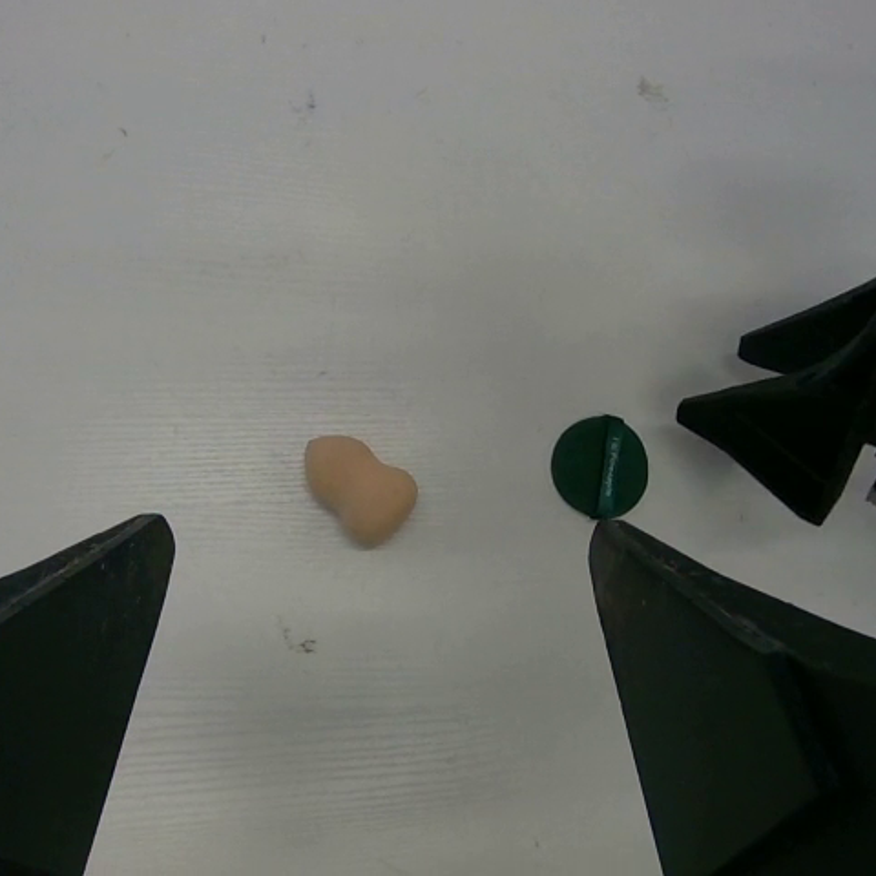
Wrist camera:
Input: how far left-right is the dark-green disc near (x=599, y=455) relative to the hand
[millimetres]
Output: 101 millimetres right, approximately.
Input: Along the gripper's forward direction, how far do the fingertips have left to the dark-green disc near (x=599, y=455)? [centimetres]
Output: That'd be 14.4 centimetres.
